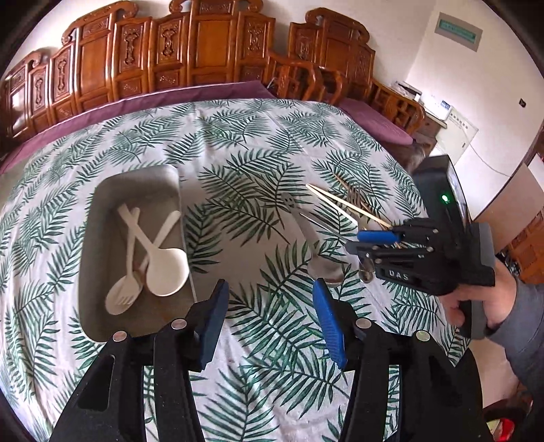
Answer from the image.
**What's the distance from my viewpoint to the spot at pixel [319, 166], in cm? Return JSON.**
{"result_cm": 38.4}

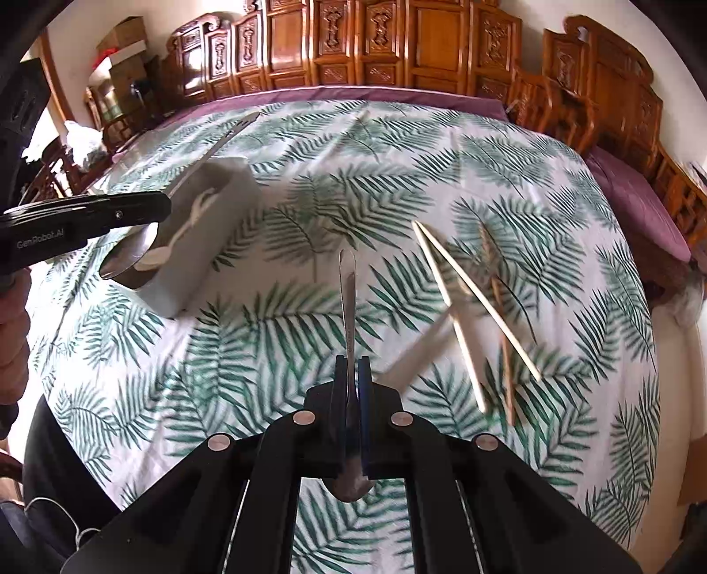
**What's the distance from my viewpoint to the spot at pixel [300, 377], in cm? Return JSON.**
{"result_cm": 19.9}

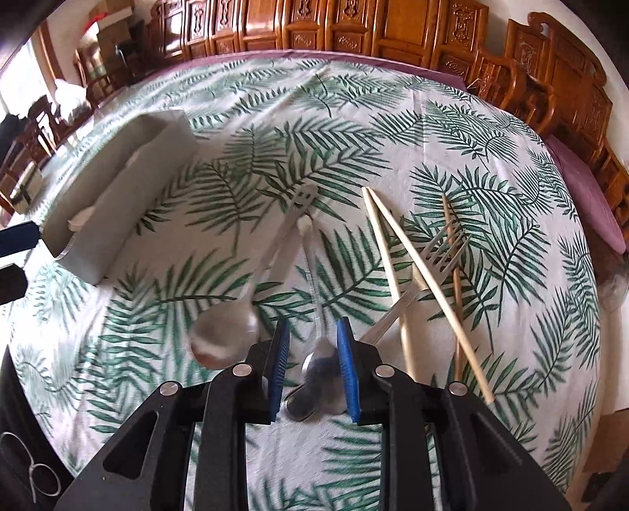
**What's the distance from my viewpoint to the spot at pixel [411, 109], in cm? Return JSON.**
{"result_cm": 27.6}

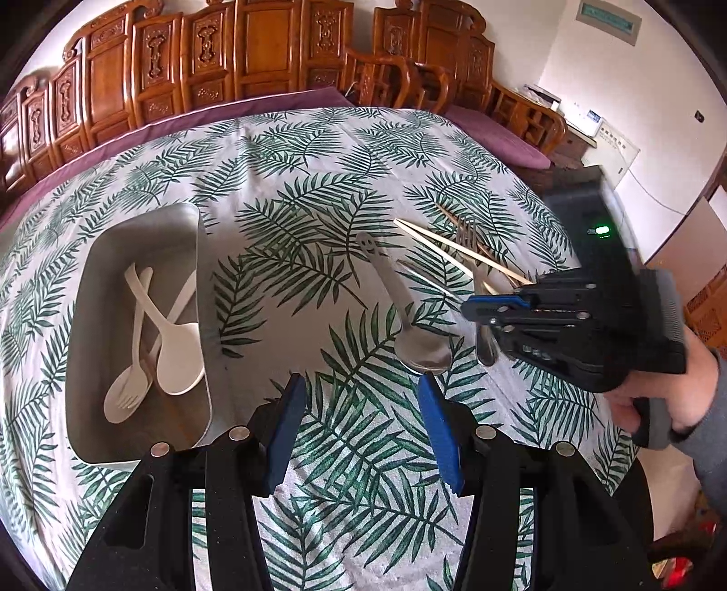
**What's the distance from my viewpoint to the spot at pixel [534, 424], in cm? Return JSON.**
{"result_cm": 19.7}

